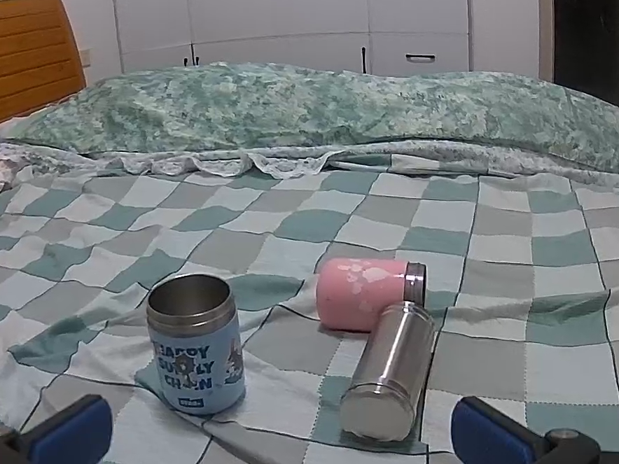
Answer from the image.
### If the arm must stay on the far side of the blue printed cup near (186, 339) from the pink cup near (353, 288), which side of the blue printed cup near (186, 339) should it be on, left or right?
left

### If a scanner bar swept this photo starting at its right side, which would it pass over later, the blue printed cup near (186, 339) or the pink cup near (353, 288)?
the blue printed cup

